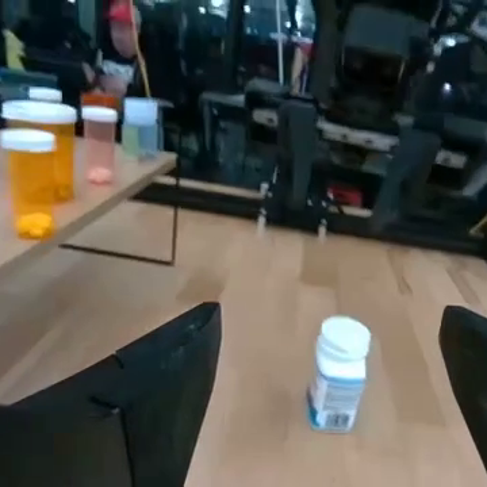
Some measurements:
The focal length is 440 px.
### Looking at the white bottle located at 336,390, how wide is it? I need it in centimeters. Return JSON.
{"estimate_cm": 3.7}

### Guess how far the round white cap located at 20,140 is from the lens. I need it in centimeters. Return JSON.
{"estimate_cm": 25.6}

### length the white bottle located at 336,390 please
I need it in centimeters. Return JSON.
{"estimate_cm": 9.1}

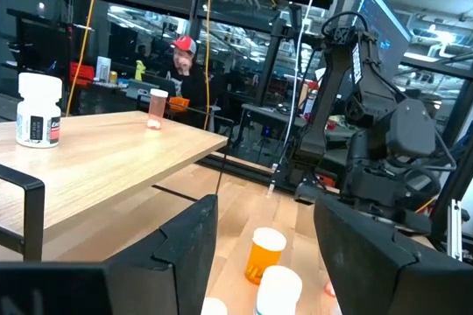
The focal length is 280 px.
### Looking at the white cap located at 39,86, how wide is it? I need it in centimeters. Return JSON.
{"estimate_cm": 2.3}

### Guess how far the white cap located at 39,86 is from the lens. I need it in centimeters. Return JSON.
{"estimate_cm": 26.1}

